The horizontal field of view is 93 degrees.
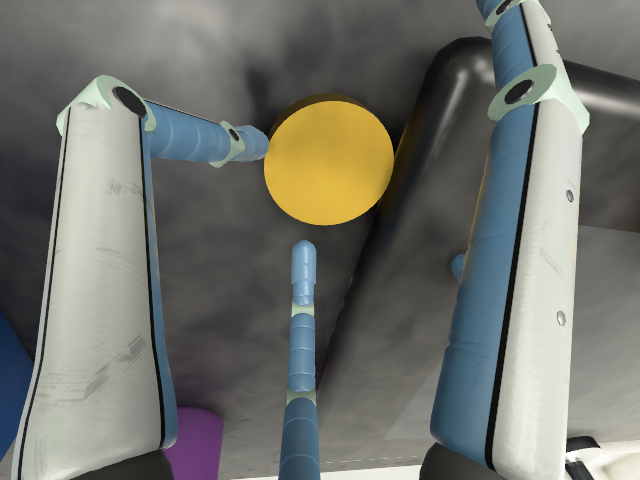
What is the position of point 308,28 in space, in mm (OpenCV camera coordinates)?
(-5, -97, 138)

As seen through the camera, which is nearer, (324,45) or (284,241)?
(324,45)

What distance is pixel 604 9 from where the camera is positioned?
5.84 inches

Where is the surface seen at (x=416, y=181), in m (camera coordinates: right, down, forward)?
(0.050, -0.030, 0.156)

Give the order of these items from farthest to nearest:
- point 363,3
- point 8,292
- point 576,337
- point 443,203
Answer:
point 576,337
point 8,292
point 443,203
point 363,3

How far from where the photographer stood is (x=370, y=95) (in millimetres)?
159

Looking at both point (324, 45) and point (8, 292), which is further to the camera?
point (8, 292)

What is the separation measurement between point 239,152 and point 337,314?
7.21 inches

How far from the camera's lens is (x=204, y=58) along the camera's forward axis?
0.460 ft

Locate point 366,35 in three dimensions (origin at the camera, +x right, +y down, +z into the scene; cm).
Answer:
(2.2, -9.7, 14.3)

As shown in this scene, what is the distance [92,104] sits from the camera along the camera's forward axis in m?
0.061

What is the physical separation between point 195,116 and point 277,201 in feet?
0.258

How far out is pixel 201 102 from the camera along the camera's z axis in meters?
0.151

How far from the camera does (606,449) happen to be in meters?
0.504

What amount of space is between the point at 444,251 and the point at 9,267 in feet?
0.908

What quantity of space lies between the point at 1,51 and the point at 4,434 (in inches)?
10.47

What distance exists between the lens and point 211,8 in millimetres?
130

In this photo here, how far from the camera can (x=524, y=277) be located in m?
0.042

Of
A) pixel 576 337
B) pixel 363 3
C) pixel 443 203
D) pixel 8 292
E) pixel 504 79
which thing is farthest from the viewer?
pixel 576 337

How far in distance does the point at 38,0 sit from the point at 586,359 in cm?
46.4

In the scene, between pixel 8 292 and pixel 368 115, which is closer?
pixel 368 115

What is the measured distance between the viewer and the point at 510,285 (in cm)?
4.3
